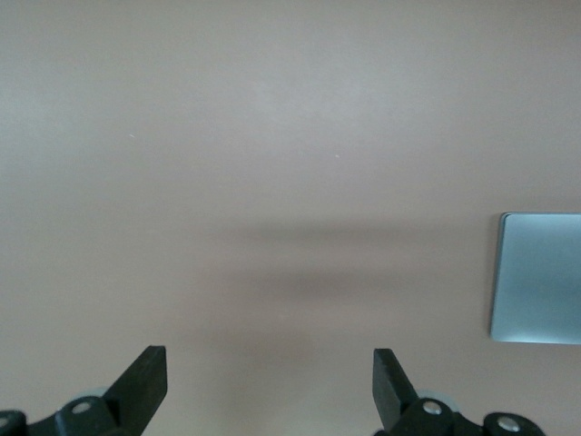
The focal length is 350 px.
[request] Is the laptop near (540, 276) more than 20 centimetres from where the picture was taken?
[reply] Yes.
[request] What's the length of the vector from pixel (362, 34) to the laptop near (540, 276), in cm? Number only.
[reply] 45.2
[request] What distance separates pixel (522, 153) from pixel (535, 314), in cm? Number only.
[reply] 25.4
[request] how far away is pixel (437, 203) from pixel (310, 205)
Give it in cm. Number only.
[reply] 19.4
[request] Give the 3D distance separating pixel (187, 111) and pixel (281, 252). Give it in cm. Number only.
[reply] 26.6
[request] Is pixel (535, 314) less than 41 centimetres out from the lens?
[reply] No.
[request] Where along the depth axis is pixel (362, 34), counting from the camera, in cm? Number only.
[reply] 50.0
